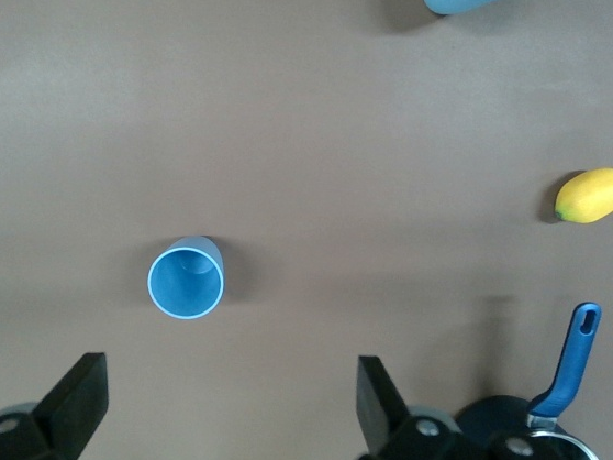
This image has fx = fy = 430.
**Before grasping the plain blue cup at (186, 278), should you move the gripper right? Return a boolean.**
false

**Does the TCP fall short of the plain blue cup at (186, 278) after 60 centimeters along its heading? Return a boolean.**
false

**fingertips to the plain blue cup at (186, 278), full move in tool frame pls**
left 8.2 centimeters; down 6.5 centimeters; forward 35.4 centimeters

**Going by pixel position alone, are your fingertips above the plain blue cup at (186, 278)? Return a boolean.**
false

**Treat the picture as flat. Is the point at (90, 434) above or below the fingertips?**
below

